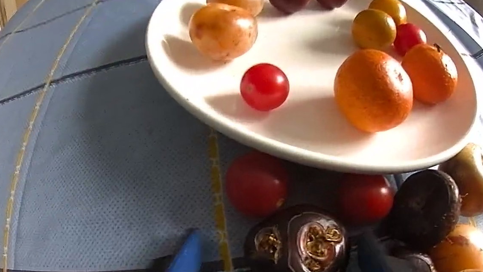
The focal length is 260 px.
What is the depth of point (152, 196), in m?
0.128
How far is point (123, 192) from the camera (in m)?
0.127
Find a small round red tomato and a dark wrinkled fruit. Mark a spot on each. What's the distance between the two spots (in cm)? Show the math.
Small round red tomato: pixel (257, 179), depth ≈ 11.4 cm
Dark wrinkled fruit: pixel (297, 251), depth ≈ 9.9 cm
Gap in the image plane ≈ 3.2 cm
Depth gap = 11.4 - 9.9 = 1.5 cm
Total distance = √(gap in the image plane² + depth gap²) = √(3.2² + 1.5²) = 3.5 cm
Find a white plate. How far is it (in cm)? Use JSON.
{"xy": [309, 42], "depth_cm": 19.2}
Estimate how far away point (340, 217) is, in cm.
13.4
